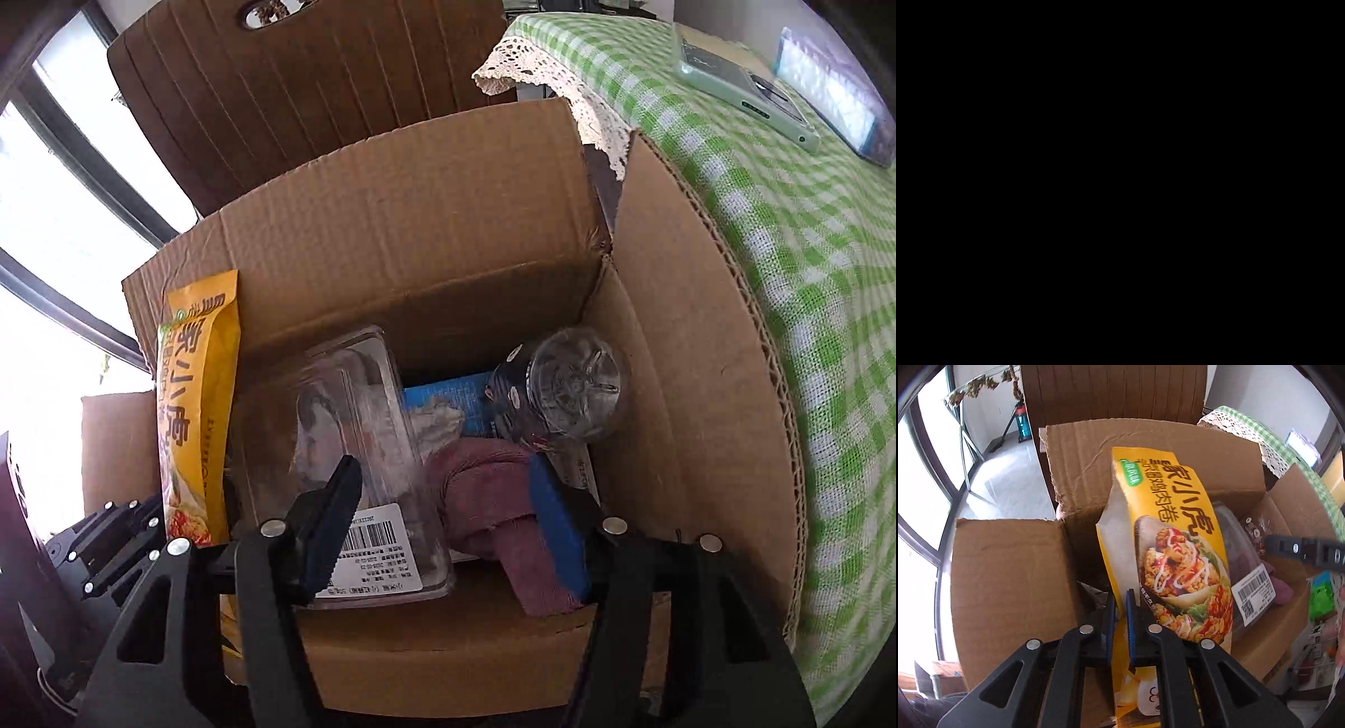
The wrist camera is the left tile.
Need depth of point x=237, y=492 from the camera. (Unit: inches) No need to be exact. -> 6 in
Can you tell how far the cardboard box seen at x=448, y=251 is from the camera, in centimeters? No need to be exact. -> 14 cm
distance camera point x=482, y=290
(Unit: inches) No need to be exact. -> 6 in
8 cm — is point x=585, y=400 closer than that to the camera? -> no
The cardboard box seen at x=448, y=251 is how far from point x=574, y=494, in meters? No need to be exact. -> 0.10 m
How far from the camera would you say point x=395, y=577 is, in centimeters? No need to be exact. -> 12 cm
